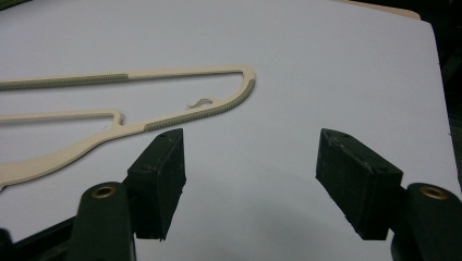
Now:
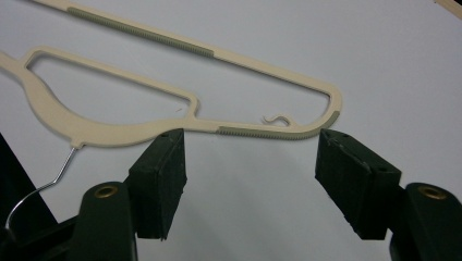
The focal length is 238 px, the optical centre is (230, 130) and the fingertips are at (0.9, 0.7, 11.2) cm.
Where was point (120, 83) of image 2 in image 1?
[40, 125]
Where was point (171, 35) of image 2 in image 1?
[85, 76]
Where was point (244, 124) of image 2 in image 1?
[170, 115]
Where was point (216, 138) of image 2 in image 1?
[146, 136]
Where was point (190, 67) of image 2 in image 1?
[108, 93]
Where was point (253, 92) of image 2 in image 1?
[172, 92]
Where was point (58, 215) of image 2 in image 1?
out of view
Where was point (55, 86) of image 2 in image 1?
out of view
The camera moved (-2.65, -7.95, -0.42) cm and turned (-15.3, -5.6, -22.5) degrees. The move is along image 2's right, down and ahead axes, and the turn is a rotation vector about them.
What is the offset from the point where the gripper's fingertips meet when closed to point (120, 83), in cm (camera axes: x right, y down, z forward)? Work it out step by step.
Match in image 1: (40, 125)
Lens distortion: small
Corrected for the turn = (40, 125) rotated by (15.3, 5.6, 22.5) degrees = (90, -7)
Parallax in y = -7 - 83 = -90 px
Pixels from centre = -7 - 130 = -137 px
Depth = (focal length · move down - pixels from centre · move ahead) / parallax = (238 · (-7.95) - (-137) · (-0.42)) / (-90) = (-1892.1 - 57.54) / (-90) = -1949.64 / (-90) = 21.7 cm
Right of the camera = (x - centre x) · depth / focal length = (120 - 230) · 21.7 / 238 = -10.0 cm
Down from the camera = (y - centre y) · depth / focal length = (83 - 130) · 21.7 / 238 = -4.3 cm
Offset = (right, down, depth) - fingertips = (-10.0, -4.3, 21.7) - (0.9, 0.7, 11.2) = (-10.9, -5.0, 10.5) cm
Between the fingers? no
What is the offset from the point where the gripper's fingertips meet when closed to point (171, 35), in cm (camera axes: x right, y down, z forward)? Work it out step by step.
Match in image 1: (85, 76)
Lens distortion: small
Corrected for the turn = (85, 76) rotated by (15.3, 5.6, 22.5) degrees = (144, -45)
Parallax in y = -45 - 35 = -80 px
Pixels from centre = -45 - 130 = -175 px
Depth = (focal length · move down - pixels from centre · move ahead) / parallax = (238 · (-7.95) - (-175) · (-0.42)) / (-80) = (-1892.1 - 73.5) / (-80) = -1965.6 / (-80) = 24.6 cm
Right of the camera = (x - centre x) · depth / focal length = (171 - 230) · 24.6 / 238 = -6.1 cm
Down from the camera = (y - centre y) · depth / focal length = (35 - 130) · 24.6 / 238 = -9.8 cm
Offset = (right, down, depth) - fingertips = (-6.1, -9.8, 24.6) - (0.9, 0.7, 11.2) = (-7.0, -10.5, 13.4) cm
Between the fingers? no
